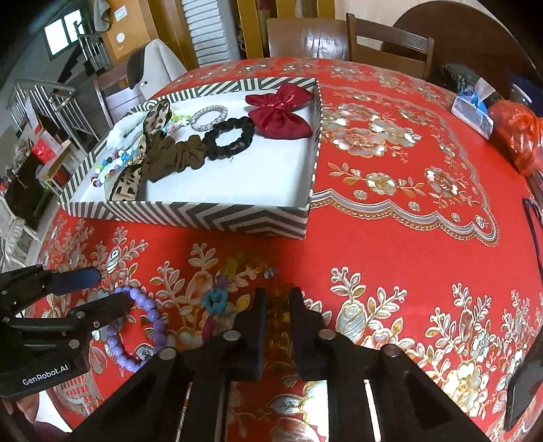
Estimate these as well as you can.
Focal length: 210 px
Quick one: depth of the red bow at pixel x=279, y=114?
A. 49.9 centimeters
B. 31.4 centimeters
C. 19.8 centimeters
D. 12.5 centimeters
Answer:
C
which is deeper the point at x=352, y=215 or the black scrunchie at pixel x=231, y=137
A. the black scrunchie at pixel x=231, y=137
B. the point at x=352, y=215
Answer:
A
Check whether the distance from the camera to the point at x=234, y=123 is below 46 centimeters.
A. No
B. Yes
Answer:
B
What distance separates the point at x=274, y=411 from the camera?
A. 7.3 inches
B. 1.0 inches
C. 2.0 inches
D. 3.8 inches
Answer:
D
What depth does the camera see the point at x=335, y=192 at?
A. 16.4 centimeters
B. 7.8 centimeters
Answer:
A
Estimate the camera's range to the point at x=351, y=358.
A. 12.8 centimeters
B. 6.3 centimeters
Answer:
B
